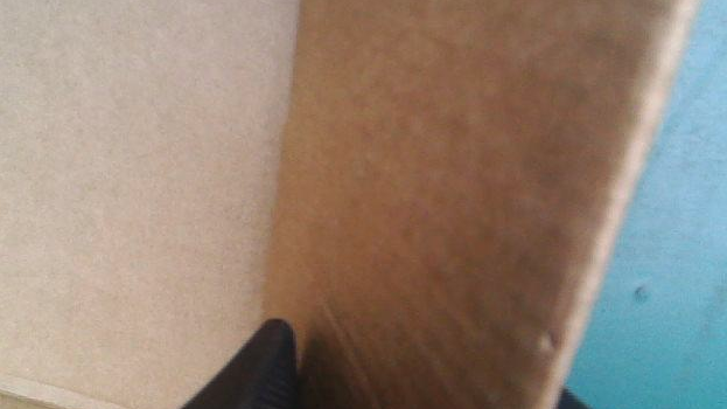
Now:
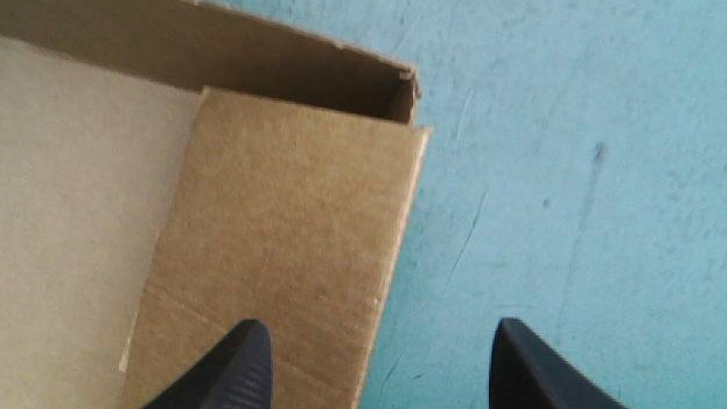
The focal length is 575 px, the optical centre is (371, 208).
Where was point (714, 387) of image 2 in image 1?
out of view
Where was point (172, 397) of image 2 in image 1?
on the gripper
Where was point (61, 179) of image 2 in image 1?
out of view
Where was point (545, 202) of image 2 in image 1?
[636, 293]
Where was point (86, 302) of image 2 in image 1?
out of view
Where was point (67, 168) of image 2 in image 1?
out of view
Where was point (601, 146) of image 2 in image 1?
out of view
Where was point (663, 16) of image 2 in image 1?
out of view
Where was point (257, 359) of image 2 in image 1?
on the gripper
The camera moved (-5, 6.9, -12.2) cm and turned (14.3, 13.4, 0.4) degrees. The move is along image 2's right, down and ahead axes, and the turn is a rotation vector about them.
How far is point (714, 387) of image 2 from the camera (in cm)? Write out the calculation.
Match in image 1: out of view, so can't triangulate
Depth by eye: about 29.7 cm
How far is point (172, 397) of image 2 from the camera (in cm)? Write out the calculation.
Match in image 1: it moves with the camera, so can't triangulate
Depth by eye: about 8.8 cm
